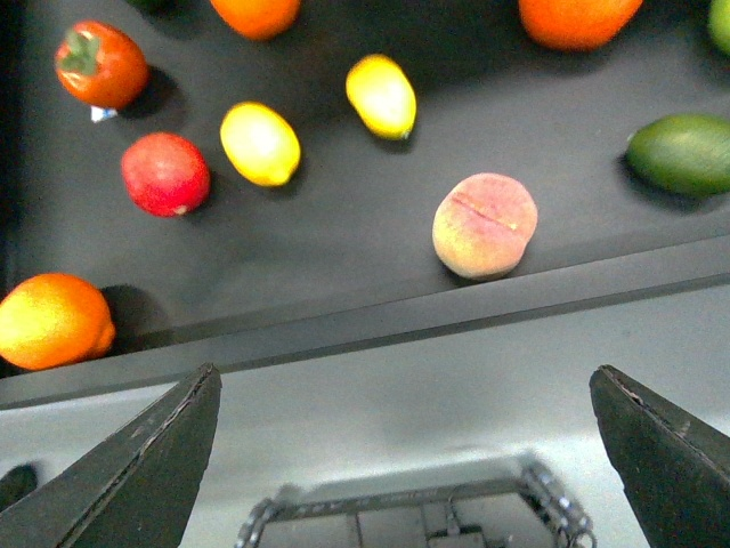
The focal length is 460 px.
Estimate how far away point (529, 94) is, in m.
0.406
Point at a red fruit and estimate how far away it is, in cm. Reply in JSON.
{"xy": [165, 174], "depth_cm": 41.2}
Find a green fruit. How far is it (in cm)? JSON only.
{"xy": [684, 154], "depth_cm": 33.0}
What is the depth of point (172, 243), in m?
0.480
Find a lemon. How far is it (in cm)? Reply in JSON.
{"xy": [382, 97], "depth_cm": 40.0}
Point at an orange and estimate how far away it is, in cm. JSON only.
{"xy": [51, 320], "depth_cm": 41.0}
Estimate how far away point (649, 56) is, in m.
0.383
